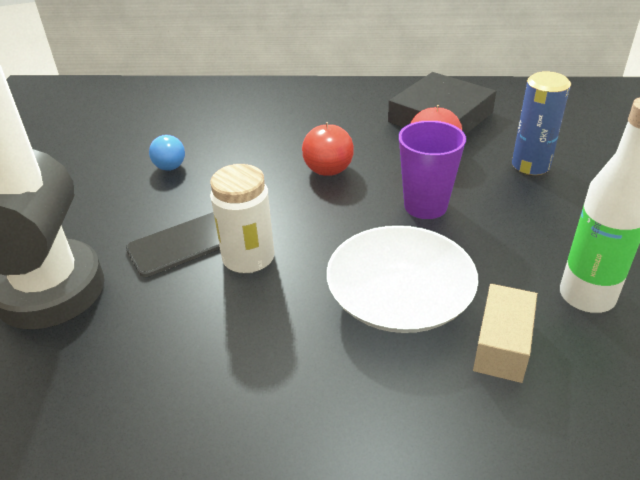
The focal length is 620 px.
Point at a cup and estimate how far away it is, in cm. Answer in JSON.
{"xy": [428, 169], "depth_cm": 74.3}
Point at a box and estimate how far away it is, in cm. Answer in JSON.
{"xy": [448, 97], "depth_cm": 97.2}
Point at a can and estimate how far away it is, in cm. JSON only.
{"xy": [540, 122], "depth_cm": 81.3}
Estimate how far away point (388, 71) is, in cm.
132.3
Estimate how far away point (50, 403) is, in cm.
60.4
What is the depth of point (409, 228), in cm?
73.2
